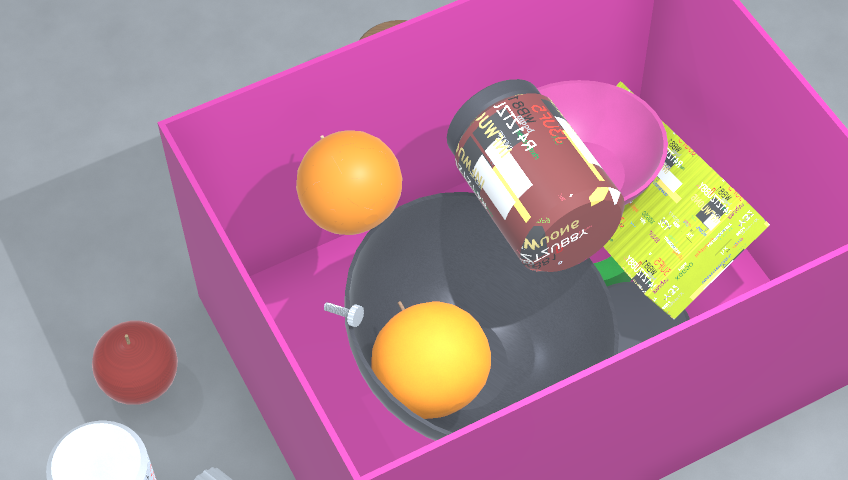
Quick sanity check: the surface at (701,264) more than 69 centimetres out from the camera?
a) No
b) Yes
b) Yes

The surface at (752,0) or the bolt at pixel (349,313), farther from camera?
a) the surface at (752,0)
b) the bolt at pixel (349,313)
a) the surface at (752,0)

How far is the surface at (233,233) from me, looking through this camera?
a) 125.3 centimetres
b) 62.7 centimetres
a) 125.3 centimetres

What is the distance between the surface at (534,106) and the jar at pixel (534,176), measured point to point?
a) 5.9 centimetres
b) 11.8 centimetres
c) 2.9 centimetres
a) 5.9 centimetres

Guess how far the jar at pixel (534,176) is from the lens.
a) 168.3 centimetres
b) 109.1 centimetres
b) 109.1 centimetres

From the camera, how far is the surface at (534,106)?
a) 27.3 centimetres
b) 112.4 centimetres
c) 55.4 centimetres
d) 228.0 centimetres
b) 112.4 centimetres

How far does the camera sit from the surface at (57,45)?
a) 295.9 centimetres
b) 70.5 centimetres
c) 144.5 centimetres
c) 144.5 centimetres

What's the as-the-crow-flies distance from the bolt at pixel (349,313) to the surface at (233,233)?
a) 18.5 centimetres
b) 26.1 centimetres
a) 18.5 centimetres

